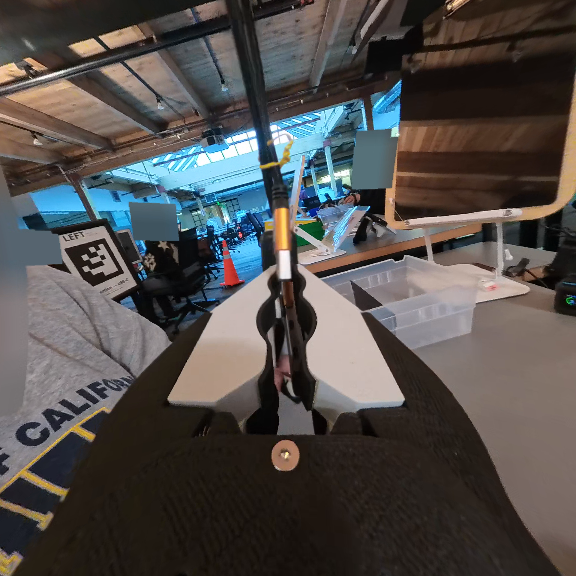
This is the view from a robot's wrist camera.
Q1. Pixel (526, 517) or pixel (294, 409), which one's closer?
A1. pixel (526, 517)

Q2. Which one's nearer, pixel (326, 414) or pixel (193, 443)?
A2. pixel (193, 443)

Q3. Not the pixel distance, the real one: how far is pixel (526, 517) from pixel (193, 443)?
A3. about 29.9 centimetres

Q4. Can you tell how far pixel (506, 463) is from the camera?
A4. about 23.3 centimetres

